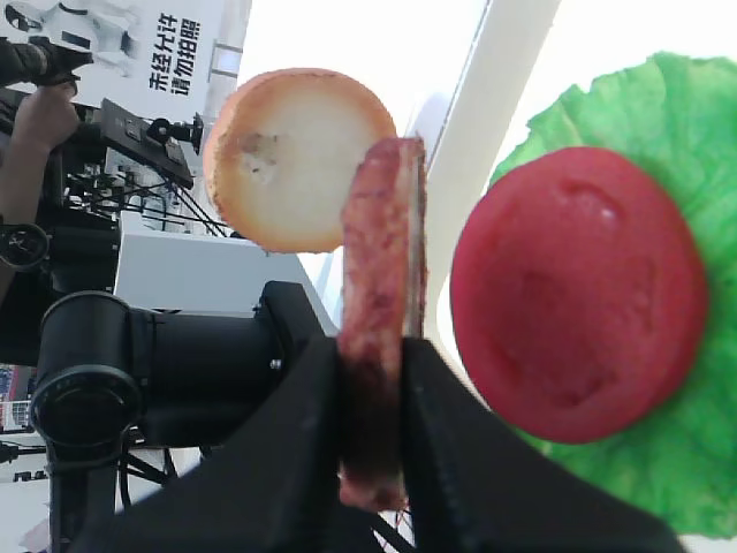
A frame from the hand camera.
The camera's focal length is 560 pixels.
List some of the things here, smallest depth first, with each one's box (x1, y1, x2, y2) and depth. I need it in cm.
green lettuce leaf: [492, 53, 737, 538]; 14.1 cm
red tomato slice: [450, 147, 708, 444]; 15.1 cm
bread bun: [204, 68, 396, 252]; 26.5 cm
black electronic device: [99, 99, 193, 189]; 110.1 cm
white sign: [0, 0, 225, 121]; 269.5 cm

